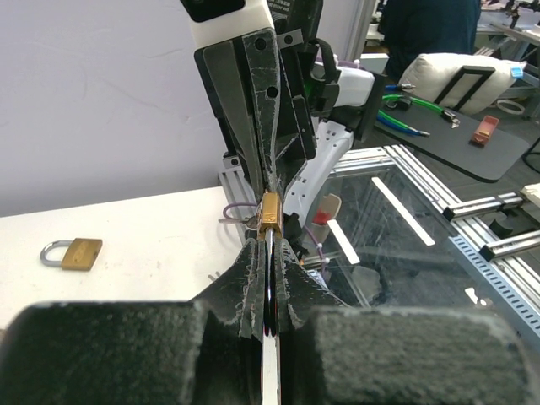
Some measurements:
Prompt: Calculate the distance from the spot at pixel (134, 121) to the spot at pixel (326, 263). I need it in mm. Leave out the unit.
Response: 490

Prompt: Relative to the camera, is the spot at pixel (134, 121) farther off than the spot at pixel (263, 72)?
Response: Yes.

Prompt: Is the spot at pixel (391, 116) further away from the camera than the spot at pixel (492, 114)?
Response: No.

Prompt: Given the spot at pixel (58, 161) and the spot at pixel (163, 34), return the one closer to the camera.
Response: spot at pixel (163, 34)

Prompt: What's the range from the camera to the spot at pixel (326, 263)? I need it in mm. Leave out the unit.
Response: 664

